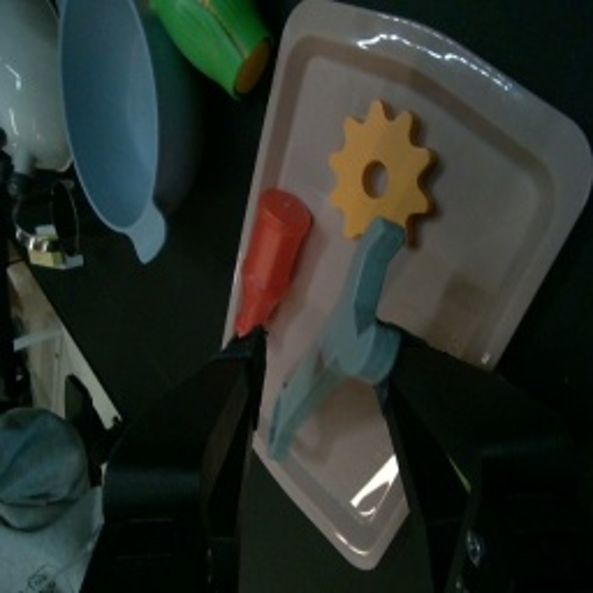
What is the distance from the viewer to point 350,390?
227 mm

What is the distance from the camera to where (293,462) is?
10.45 inches

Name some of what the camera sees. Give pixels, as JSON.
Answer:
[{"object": "wrench", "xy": [348, 350]}, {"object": "plate", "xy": [496, 211]}]

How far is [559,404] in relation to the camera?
0.525 ft
